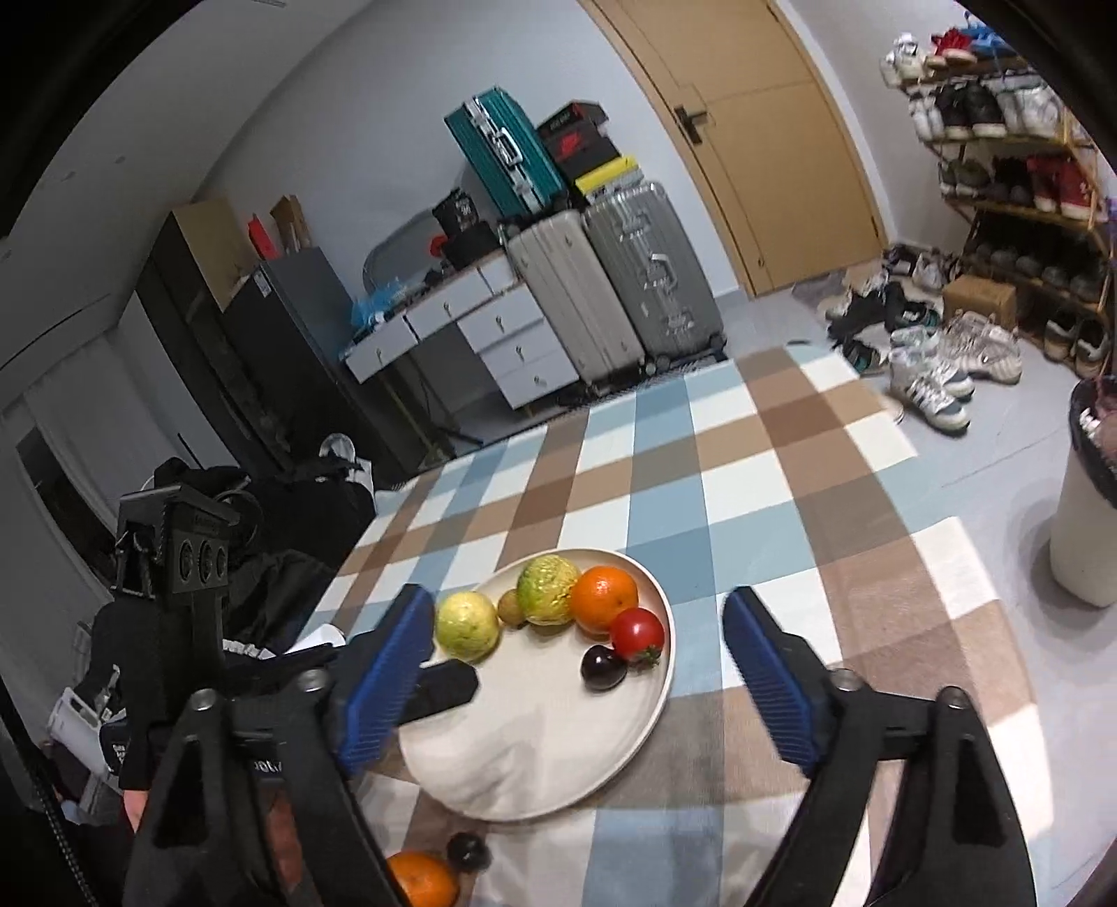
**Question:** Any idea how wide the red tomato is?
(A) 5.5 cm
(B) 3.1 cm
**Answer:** (B)

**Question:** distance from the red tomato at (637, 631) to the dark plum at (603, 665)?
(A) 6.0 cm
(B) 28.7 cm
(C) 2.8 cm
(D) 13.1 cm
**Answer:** (C)

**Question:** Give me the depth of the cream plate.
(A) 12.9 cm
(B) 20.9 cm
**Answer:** (B)

